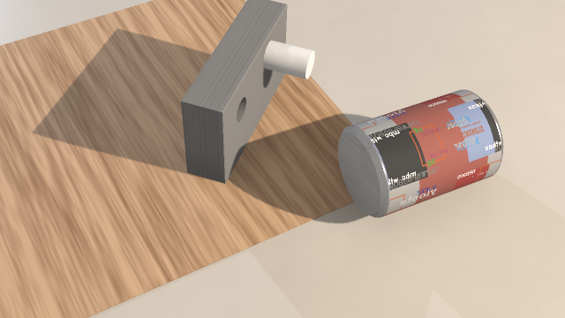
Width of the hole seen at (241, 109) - 0.8 in
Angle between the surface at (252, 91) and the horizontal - 90°
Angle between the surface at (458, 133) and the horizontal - 31°
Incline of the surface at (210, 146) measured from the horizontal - 90°
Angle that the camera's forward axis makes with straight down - 43°
